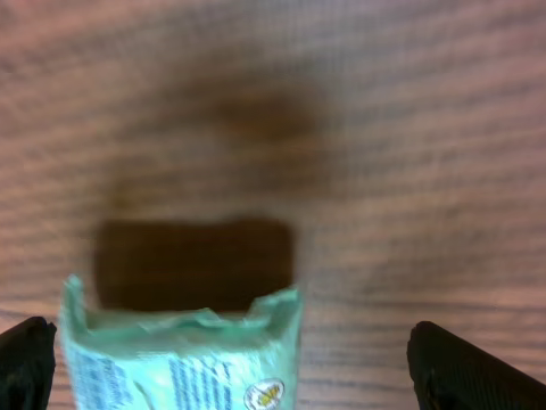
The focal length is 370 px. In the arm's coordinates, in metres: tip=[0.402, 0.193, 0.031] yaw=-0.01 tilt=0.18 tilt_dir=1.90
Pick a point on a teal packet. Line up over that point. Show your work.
Teal packet: pixel (198, 359)
Going straight down, the gripper lands at: (238, 338)
Error right in the image ≈ -0.009 m
Error up in the image ≈ -0.003 m
Image right, in the arm's axes = (cos(yaw), sin(yaw)) = (cos(-0.01), sin(-0.01)) = (1.000, -0.010)
Image up, in the arm's axes = (-sin(yaw), cos(yaw)) = (0.010, 1.000)
Move = error right · image right + error up · image up = -0.009 · (1.000, -0.010) + (-0.003) · (0.010, 1.000) = (-0.009, -0.003) m
New position = tip + move = (0.402, 0.193) + (-0.009, -0.003) = (0.393, 0.190) m
Distance to move = √((-0.009)² + (-0.003)²) = 0.009 m
Lined up before moving (within 0.02 m)? 0.009 < 0.02, so yes
